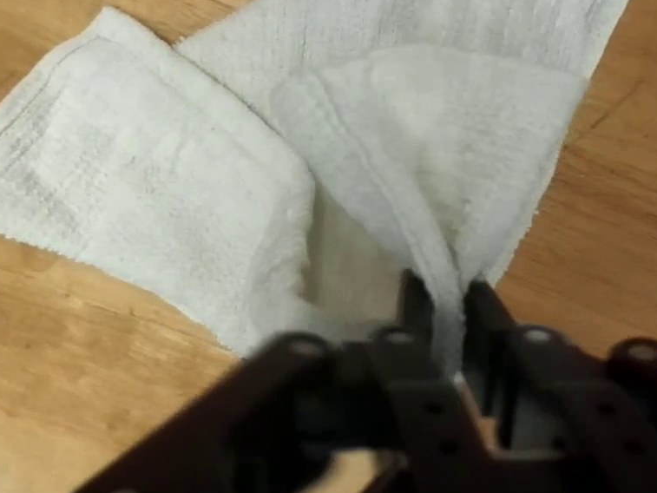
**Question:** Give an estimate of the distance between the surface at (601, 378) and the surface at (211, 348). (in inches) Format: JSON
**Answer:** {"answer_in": 9.3}

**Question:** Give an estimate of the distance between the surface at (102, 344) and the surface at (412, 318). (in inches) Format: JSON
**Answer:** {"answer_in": 9.1}

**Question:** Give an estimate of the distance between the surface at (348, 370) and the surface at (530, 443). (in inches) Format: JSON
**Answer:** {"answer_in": 1.4}

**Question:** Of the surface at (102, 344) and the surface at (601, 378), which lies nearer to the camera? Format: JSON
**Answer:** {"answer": "surface at (601, 378)"}

